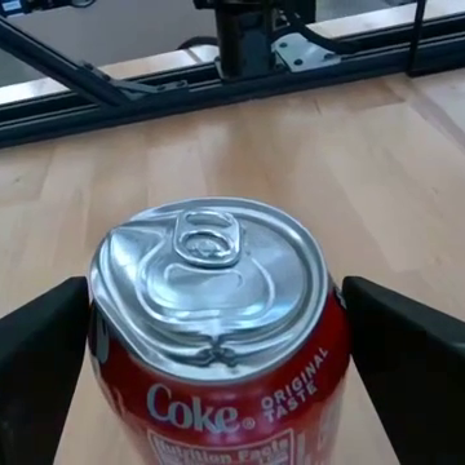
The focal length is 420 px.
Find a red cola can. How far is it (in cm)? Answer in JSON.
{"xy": [220, 340], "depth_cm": 8.4}
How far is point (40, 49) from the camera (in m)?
0.385
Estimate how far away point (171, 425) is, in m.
0.084
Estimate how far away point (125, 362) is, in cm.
8.8
